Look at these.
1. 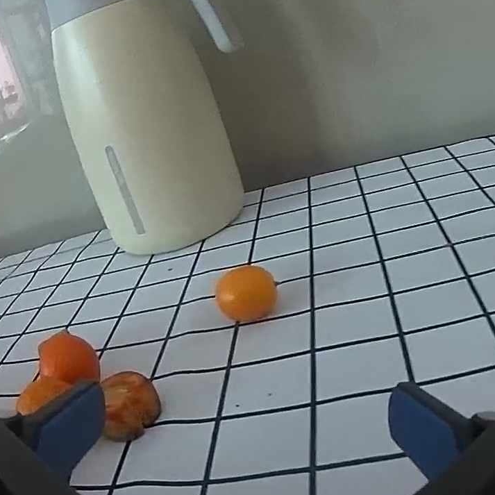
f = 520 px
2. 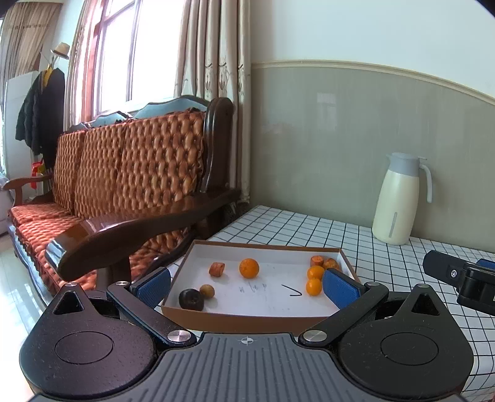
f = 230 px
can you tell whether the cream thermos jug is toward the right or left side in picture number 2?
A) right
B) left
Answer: A
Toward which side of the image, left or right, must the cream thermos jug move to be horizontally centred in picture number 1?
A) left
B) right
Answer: B
